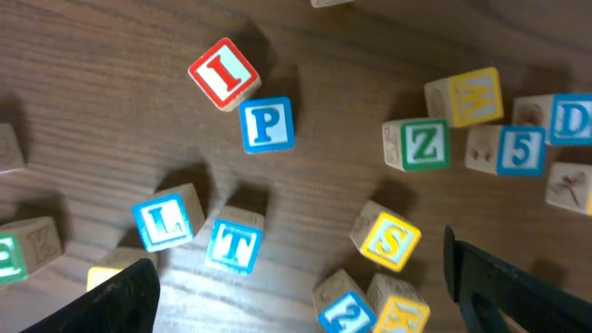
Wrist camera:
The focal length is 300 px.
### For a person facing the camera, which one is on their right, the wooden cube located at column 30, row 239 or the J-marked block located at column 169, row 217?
the wooden cube

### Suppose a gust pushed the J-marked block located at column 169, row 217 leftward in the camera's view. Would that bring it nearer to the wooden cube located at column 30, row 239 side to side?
yes

